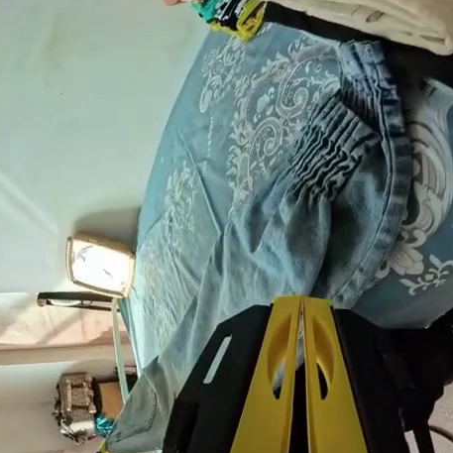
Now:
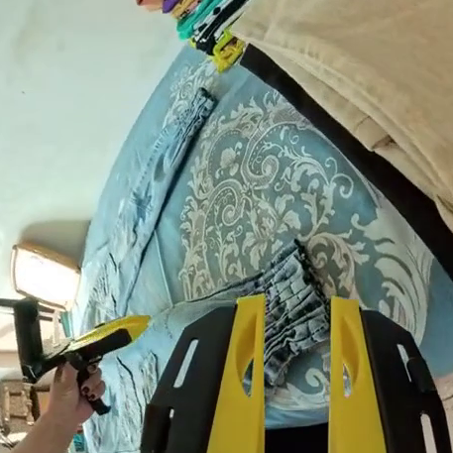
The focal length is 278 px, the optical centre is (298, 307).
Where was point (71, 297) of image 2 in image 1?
[128, 283]
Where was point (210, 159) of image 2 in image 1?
[247, 110]
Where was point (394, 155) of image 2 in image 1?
[383, 23]
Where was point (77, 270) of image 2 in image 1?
[132, 255]
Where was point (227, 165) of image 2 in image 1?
[263, 108]
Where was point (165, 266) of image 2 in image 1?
[214, 212]
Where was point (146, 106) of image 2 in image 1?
[181, 92]
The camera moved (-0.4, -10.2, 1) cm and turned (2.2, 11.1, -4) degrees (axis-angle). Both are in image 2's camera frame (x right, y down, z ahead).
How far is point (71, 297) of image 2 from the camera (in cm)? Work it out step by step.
Same point in image 1: (128, 283)
Lens distortion: too large to triangulate
Estimated depth: about 110.8 cm
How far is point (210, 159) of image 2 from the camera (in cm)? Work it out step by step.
Same point in image 1: (247, 110)
Lens distortion: too large to triangulate
Estimated depth: about 38.4 cm
